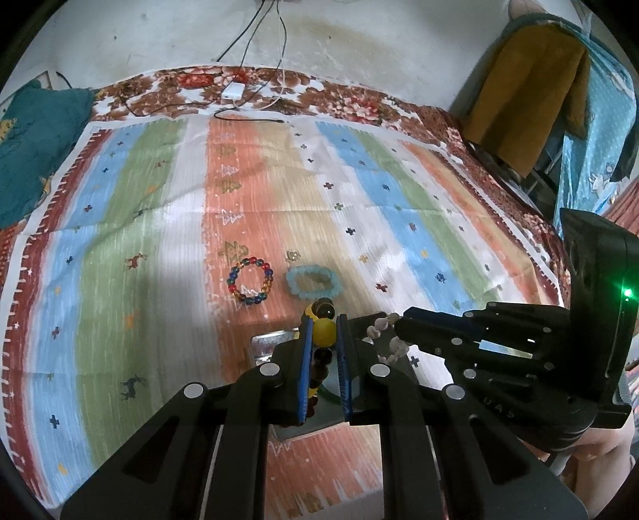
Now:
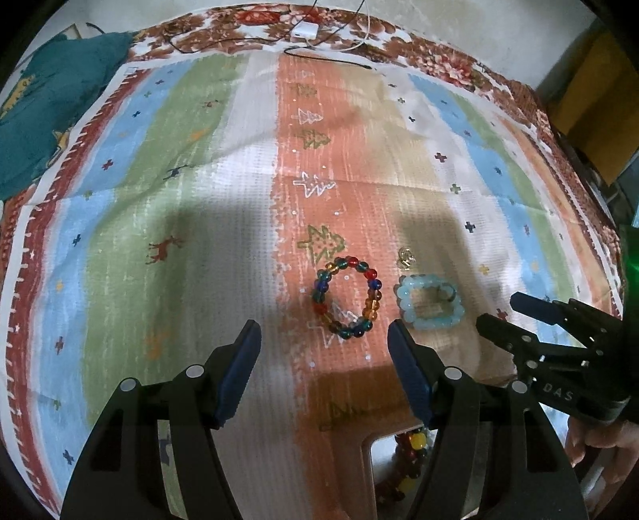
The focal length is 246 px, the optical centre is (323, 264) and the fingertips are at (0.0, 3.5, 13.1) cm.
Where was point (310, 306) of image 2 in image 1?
[227, 288]
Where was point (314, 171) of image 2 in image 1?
[230, 207]
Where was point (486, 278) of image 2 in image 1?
[365, 264]
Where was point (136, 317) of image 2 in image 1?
[117, 305]
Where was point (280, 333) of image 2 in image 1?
[207, 303]
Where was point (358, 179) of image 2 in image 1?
[261, 210]
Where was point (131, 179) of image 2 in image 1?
[109, 219]
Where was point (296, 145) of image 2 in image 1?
[218, 191]
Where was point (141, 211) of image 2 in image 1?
[119, 238]
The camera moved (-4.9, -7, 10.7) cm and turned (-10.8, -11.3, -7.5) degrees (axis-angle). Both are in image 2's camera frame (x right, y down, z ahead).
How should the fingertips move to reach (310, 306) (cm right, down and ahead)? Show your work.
Match in image 1: (227, 288)
Lens distortion: small
Corrected for the turn = (227, 288) rotated by (10.8, 11.3, 7.5) degrees = (280, 232)
Shift in y = 232 - 306 = -74 px
Pixels from centre = 232 - 264 = -32 px
Depth = (focal length × move down - pixels from centre × move ahead) / shift = (246 × (-7) - (-32) × 10.7) / (-74) = (-1722 - (-342.4)) / (-74) = -1379.6 / (-74) = 18.6 cm
Right of the camera = (x - centre x) × depth / focal length = (310 - 323) × 18.6 / 246 = -1.0 cm
Down from the camera = (y - centre y) × depth / focal length = (306 - 264) × 18.6 / 246 = 3.2 cm
From the fingertips = (right, down, depth) - fingertips = (-1.0, 3.2, 18.6) - (0.0, 3.5, 13.1) = (-1.0, -0.3, 5.5) cm
Between the fingers? no
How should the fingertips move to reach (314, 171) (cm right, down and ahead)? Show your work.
Match in image 1: (230, 207)
Lens distortion: too large to triangulate
Depth by eye ≈ 24.7 cm
Right of the camera ≈ -1.0 cm
Down from the camera ≈ -9.8 cm
From the fingertips = (right, down, depth) - fingertips = (-1.0, -9.8, 24.7) - (0.0, 3.5, 13.1) = (-1.0, -13.3, 11.6) cm
Between the fingers? no
